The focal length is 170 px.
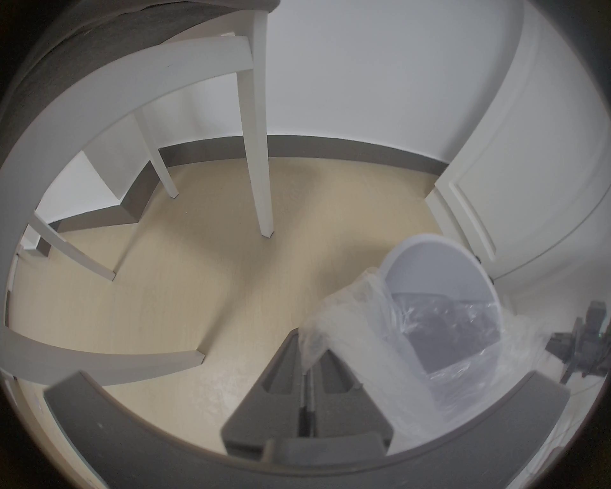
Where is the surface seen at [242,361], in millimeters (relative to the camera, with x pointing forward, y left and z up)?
(276, 126, -235)

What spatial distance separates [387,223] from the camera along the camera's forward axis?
0.493m

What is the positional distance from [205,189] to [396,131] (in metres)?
0.740

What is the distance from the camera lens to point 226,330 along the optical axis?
0.302 meters

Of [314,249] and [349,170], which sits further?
[349,170]

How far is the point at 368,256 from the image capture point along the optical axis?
427mm

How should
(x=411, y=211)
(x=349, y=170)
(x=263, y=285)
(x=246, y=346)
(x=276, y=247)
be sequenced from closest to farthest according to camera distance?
(x=246, y=346) < (x=263, y=285) < (x=276, y=247) < (x=411, y=211) < (x=349, y=170)

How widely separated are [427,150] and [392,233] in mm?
501

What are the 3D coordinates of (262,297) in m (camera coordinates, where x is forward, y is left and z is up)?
(0.347, 0.094, -0.114)

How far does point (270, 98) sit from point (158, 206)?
507 mm

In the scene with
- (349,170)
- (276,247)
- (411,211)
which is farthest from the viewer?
(349,170)

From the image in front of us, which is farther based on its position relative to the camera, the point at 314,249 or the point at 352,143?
the point at 352,143

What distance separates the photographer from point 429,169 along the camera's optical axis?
670 mm

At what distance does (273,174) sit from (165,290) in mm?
482

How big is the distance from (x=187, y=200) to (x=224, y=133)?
27.0 cm

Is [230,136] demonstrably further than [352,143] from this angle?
No

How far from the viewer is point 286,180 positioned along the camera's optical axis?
0.534 metres

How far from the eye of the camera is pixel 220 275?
35.8 centimetres

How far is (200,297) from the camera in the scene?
32.6 centimetres

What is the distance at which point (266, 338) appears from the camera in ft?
1.003

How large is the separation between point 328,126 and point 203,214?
509mm

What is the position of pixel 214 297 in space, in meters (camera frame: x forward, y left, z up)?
(0.331, 0.203, -0.117)

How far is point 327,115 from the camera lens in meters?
0.464
